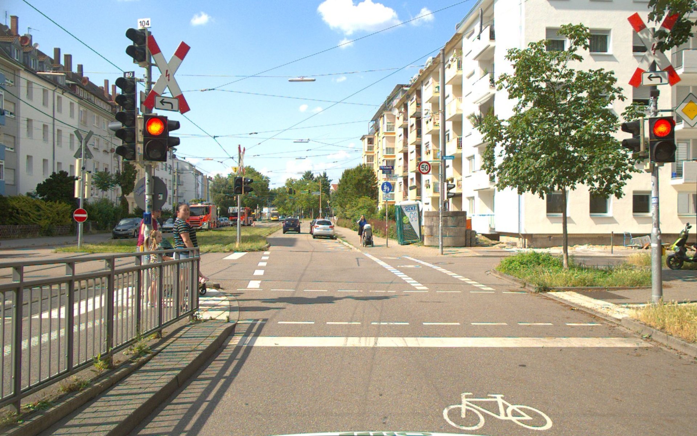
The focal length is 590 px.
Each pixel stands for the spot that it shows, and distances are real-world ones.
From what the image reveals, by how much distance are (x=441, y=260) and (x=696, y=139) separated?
19643mm

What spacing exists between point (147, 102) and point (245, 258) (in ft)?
38.9

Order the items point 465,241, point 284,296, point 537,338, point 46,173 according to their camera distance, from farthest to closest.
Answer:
point 46,173 → point 465,241 → point 284,296 → point 537,338

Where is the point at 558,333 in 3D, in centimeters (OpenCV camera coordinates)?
(266, 147, 761)

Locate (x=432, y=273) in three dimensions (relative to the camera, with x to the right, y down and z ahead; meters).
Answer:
(2.19, 1.58, 16.44)

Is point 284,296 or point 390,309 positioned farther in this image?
point 284,296

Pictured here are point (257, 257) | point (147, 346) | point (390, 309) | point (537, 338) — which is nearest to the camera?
point (147, 346)

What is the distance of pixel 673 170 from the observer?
32.0 metres

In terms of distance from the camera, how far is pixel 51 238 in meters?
42.5

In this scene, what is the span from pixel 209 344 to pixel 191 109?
5.35 meters

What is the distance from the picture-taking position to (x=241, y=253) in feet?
80.1

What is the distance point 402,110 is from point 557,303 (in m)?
61.0

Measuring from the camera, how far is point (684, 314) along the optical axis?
7.40 metres

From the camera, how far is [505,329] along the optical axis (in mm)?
7963

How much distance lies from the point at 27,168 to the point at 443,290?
51.6m

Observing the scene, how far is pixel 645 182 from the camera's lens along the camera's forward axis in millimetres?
31795

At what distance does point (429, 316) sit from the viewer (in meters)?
9.01

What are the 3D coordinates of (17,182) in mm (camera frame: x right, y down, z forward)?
(-29321, -2650, 51018)

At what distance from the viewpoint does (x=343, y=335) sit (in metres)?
7.57

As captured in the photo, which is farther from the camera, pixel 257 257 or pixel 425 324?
pixel 257 257

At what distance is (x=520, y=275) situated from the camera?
1446 cm

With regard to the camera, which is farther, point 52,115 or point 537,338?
point 52,115

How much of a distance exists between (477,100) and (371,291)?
28.4 meters
